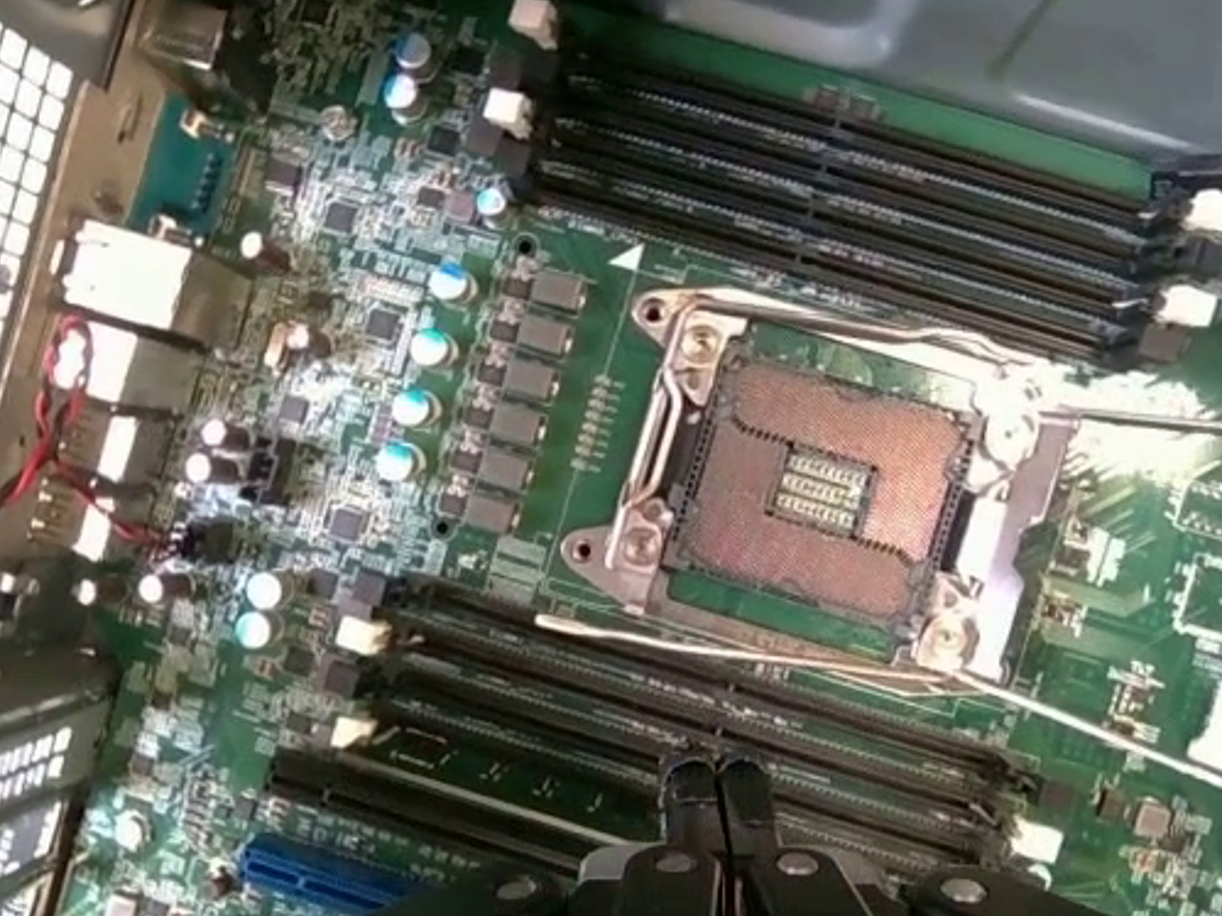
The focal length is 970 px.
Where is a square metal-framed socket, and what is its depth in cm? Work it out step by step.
Pixel: (824, 488)
Edge pixels: (642, 424), (1020, 537)
Apparent span = sqrt((1020 - 642)^2 + (537 - 424)^2) = 395 px
True span ≈ 8.4 cm
Distance = focal length * true span / apparent span = 970 * 8.4 / 395 = 20.6 cm
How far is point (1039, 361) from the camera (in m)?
0.211
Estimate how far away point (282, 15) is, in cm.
22.1
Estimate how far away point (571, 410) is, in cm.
21.7
